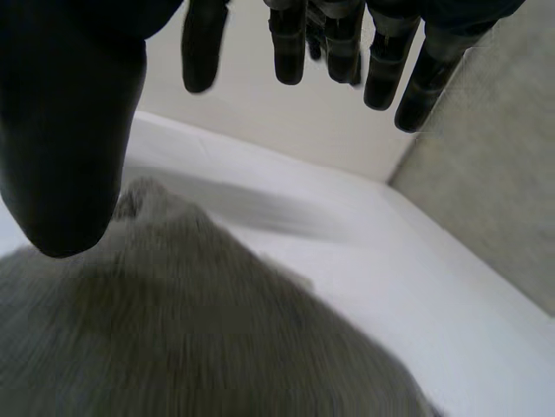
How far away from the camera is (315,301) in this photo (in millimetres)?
330

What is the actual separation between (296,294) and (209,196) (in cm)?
18.7

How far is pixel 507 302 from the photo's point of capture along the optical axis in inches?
19.69

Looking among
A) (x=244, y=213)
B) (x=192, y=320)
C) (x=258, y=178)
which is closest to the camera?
(x=192, y=320)

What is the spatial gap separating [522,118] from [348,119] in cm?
33.6

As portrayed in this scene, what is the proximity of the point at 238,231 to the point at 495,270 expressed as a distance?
1.703 feet

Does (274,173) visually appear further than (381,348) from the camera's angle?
Yes

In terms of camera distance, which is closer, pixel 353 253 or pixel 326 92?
pixel 353 253

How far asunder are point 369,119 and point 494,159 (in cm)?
27.7

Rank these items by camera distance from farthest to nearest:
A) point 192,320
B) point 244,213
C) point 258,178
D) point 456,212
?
point 456,212 → point 258,178 → point 244,213 → point 192,320

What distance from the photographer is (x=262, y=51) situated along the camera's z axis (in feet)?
2.138

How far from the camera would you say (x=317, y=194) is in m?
0.578

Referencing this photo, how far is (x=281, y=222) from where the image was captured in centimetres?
44.4

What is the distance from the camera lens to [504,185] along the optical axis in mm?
641

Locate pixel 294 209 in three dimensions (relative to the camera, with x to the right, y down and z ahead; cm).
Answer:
(2.8, 0.6, 48.9)

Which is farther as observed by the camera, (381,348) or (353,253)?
(353,253)

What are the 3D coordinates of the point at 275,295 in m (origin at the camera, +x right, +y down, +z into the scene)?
(0.001, 0.083, 0.316)

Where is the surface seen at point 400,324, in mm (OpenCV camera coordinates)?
(129, 122, 349)

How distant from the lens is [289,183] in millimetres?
574

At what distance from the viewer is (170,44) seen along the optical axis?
60.9 centimetres

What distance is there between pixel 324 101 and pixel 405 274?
0.444 m

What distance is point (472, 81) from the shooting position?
0.727m

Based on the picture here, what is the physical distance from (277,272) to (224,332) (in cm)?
10.5
